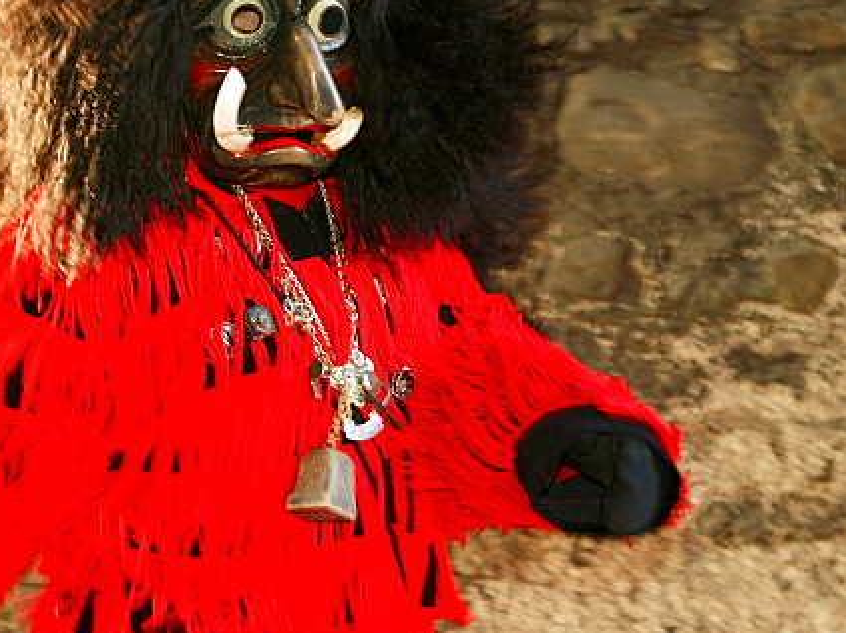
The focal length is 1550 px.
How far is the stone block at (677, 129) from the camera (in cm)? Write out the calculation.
Endpoints: (561, 109), (769, 159)
Physical span ≈ 28.3 cm
Span in the image = √((769 − 561)² + (159 − 109)²) = 214 px
Distance = focal length × physical span / span in the image = 1550 × 28.3 / 214 = 205.0 cm
